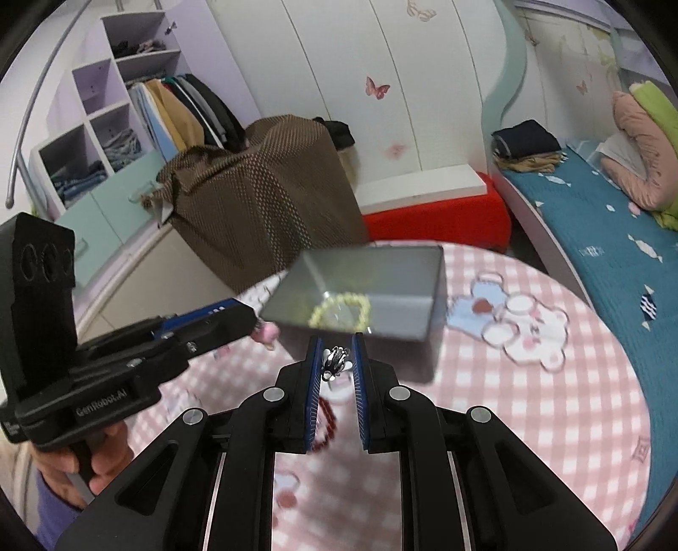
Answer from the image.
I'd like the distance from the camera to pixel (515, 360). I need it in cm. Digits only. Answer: 17
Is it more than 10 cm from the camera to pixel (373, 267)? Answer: yes
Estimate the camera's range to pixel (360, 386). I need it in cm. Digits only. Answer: 9
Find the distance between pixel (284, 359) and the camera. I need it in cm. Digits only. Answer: 27
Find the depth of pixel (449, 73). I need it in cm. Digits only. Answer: 88
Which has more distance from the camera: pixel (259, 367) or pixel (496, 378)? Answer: pixel (259, 367)
